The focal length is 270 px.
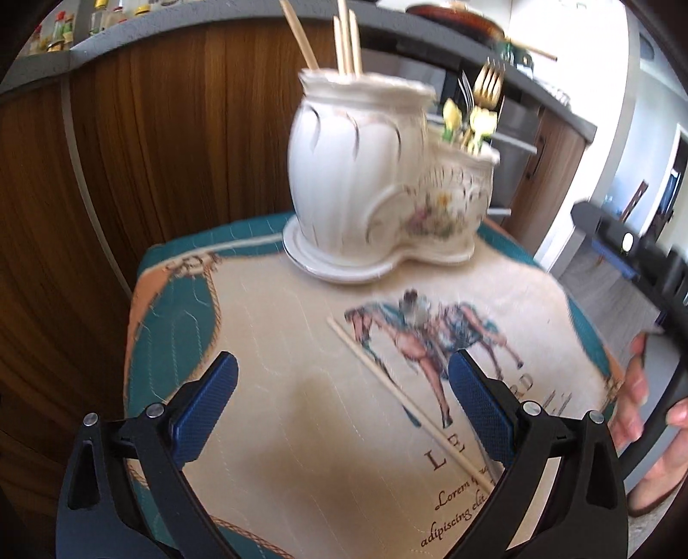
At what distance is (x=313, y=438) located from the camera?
125 mm

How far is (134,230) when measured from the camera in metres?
0.374

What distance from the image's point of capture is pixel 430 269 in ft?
0.759

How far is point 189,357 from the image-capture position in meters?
0.144

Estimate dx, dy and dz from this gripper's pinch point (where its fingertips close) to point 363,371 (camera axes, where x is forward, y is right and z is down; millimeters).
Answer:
(27, 14, 21)

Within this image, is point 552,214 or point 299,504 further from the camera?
point 552,214

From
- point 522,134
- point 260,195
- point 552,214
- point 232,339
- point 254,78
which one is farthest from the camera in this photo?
point 552,214

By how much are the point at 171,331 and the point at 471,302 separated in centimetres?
23.6

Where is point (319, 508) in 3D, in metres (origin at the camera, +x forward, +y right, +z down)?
(0.096, -0.011, 0.113)

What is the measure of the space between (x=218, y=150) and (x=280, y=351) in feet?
1.150

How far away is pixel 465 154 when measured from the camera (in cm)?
15.1

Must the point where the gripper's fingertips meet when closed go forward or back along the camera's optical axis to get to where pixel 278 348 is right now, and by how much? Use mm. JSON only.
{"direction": "forward", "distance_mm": 31}

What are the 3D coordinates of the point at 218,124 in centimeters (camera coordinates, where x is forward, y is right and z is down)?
(32.0, -18.5, -23.9)

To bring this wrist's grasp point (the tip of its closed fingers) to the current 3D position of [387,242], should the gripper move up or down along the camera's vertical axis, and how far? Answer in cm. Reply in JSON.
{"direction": "up", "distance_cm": 6.3}

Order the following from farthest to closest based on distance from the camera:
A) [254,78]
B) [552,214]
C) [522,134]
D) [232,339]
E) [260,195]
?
1. [552,214]
2. [522,134]
3. [260,195]
4. [254,78]
5. [232,339]

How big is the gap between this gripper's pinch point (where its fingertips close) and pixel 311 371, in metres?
0.035

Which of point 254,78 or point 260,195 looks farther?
point 260,195

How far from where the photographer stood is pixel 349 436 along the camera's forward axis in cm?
12.8

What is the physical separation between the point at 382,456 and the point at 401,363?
2.46 inches

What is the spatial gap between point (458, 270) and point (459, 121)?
0.465 ft

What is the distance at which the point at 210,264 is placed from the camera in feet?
0.653

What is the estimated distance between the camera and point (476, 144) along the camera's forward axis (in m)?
0.187

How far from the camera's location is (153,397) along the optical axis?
11.9 centimetres

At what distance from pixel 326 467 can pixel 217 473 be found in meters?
0.059

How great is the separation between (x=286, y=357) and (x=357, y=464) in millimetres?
77

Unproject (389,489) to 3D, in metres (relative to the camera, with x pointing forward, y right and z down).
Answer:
(0.106, 0.026, 0.109)

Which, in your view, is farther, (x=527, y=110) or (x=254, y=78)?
(x=527, y=110)
